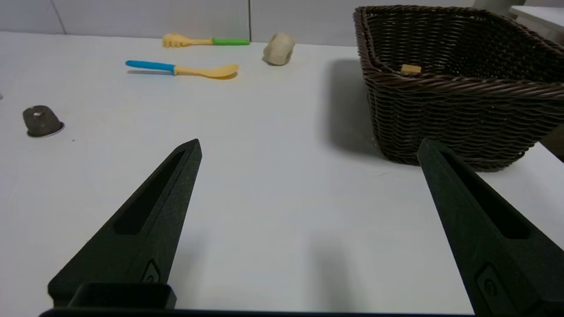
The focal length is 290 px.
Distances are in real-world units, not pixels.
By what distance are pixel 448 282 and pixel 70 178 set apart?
341 millimetres

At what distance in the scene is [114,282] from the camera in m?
0.06

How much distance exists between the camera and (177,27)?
57.9 centimetres

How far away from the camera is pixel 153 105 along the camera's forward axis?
1.271 ft

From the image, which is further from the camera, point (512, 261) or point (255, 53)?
point (255, 53)

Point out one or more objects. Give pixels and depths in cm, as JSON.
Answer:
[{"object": "basket", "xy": [449, 114], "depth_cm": 24.9}]

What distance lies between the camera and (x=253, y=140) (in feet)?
1.09

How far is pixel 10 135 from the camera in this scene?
1.064 feet

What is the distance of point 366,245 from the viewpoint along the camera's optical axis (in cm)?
22.9

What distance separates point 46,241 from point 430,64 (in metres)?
0.56

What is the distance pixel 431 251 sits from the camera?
0.23m

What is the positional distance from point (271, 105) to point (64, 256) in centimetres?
28.0

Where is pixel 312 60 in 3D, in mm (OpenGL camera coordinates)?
(53, 193, -541)

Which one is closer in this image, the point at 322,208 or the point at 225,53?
the point at 322,208

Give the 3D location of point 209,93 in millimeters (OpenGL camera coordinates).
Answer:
(-110, 100, -418)

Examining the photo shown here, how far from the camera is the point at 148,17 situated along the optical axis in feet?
1.86

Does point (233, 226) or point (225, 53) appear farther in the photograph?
point (225, 53)

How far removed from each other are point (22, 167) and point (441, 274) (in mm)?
392
